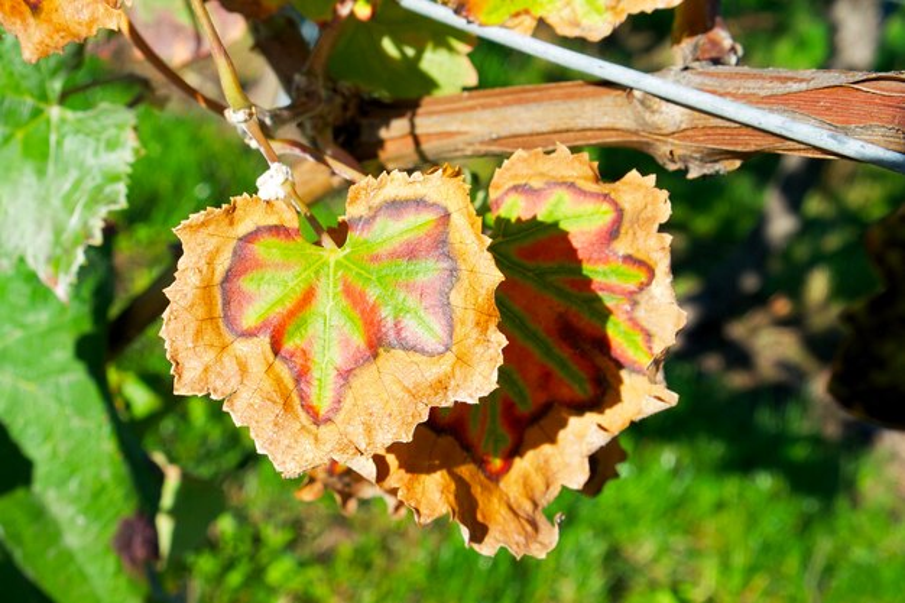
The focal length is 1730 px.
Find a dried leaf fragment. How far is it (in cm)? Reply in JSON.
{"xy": [550, 353], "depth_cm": 42.9}
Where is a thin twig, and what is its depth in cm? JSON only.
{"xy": [166, 68], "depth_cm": 47.1}
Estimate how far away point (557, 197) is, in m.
0.43
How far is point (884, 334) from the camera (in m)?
0.55
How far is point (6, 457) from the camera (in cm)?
53.6
